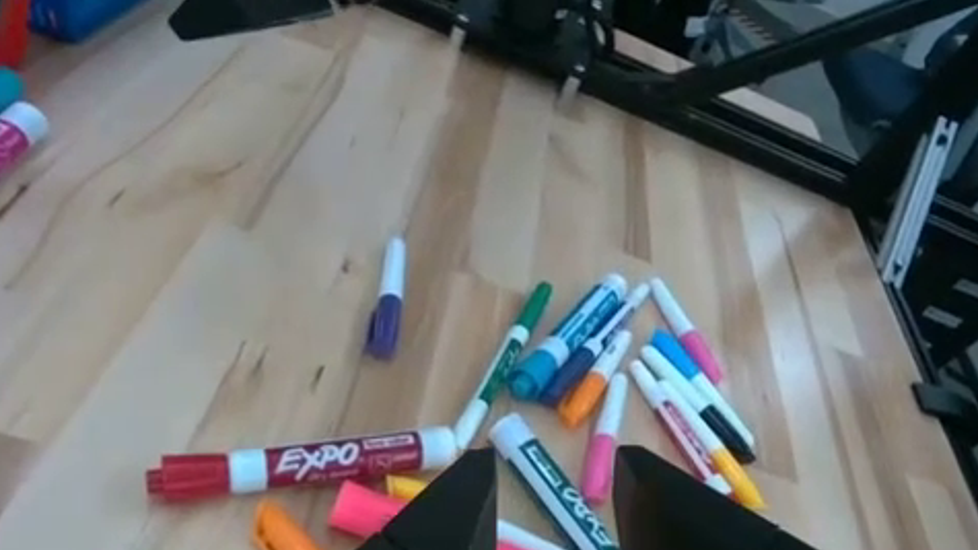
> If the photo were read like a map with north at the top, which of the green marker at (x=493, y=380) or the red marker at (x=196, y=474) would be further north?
the green marker
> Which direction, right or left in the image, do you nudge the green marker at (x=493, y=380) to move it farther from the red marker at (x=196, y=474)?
right
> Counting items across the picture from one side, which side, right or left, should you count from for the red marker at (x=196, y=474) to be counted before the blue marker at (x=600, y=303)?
left
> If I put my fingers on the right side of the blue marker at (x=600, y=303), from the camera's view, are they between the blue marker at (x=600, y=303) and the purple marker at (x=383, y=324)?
no
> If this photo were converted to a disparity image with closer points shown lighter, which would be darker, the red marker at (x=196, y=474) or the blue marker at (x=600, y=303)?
the blue marker
